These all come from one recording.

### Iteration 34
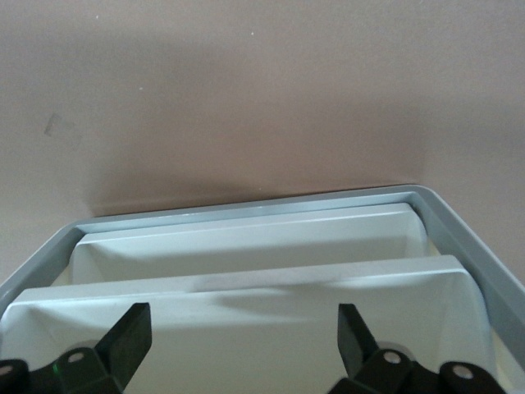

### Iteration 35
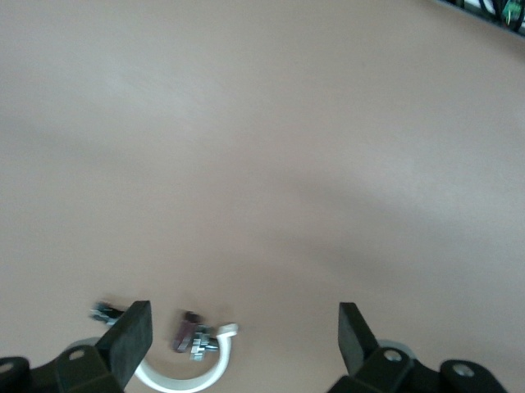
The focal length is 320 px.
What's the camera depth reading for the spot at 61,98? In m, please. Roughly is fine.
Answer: 0.45m
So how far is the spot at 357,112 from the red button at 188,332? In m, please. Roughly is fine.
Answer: 0.43m
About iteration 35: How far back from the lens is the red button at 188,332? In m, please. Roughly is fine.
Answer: 0.51m
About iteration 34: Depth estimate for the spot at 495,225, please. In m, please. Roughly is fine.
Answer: 0.25m
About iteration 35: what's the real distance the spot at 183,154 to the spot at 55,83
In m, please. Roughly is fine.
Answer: 0.20m
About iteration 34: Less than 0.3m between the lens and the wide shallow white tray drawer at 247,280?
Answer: Yes
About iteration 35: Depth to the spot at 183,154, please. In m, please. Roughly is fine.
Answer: 0.48m
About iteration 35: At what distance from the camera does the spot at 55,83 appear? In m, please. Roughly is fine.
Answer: 0.45m
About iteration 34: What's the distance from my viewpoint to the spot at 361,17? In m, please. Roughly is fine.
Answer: 0.18m
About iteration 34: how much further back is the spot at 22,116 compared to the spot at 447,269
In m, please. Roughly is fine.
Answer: 0.07m
